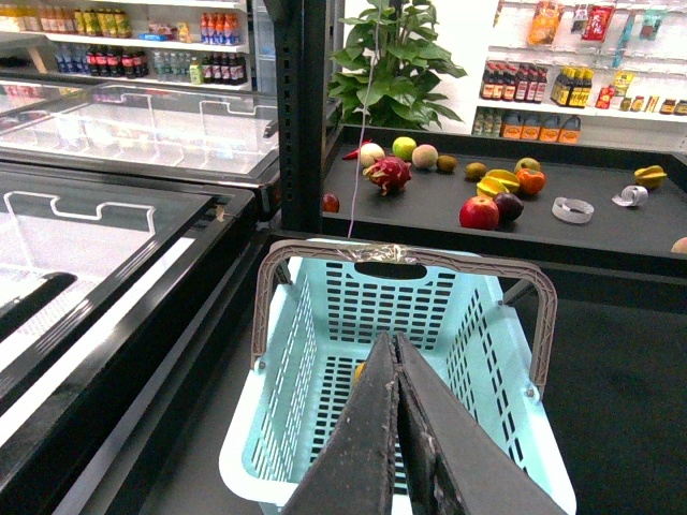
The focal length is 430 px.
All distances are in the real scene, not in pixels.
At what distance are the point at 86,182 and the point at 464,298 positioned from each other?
842mm

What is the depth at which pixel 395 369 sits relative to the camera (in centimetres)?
8.4

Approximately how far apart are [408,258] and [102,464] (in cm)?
40.5

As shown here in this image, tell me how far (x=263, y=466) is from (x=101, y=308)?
31.7cm

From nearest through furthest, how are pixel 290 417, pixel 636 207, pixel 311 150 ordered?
pixel 290 417 → pixel 311 150 → pixel 636 207

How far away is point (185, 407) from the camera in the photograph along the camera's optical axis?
58.1 cm

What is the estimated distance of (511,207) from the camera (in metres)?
1.133

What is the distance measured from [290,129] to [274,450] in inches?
22.92

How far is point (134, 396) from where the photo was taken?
1.745 feet

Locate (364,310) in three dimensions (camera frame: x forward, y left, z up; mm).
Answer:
(690, -34, -76)

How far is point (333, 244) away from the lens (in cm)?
42.3

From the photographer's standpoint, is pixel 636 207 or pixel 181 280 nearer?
pixel 181 280

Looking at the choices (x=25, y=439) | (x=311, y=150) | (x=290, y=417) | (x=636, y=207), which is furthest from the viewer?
(x=636, y=207)

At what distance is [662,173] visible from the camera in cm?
138.7

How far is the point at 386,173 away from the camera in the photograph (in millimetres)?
1233

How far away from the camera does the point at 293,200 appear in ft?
2.975

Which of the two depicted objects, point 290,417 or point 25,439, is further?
point 290,417

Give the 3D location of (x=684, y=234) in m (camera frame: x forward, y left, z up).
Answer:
(1.141, -0.918, 0.078)

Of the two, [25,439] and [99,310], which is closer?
[25,439]

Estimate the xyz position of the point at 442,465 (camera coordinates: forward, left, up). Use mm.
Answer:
(63, -15, -30)

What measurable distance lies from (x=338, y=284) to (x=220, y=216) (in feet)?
0.921

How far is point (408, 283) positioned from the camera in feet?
2.143

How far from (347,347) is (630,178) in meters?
1.321
